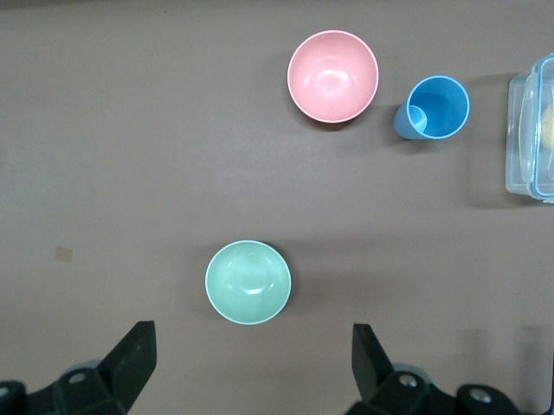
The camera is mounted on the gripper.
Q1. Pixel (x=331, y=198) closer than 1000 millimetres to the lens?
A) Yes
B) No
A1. A

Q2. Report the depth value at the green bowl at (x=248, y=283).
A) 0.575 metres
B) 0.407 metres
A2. A

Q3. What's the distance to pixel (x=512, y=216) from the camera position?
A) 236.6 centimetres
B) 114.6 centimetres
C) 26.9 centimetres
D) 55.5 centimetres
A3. D

